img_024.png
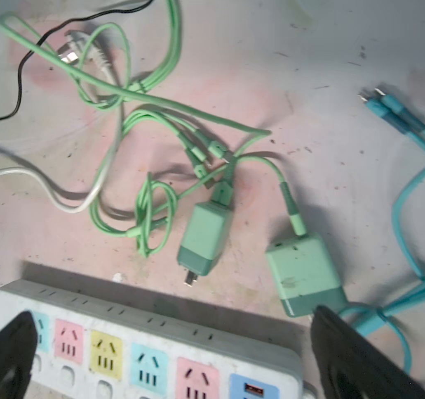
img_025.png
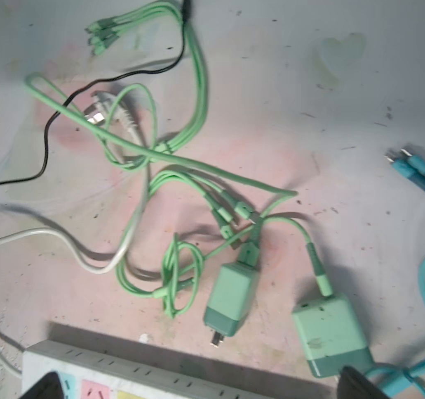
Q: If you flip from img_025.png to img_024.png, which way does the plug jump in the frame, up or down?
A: up
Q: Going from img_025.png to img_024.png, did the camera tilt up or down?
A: down
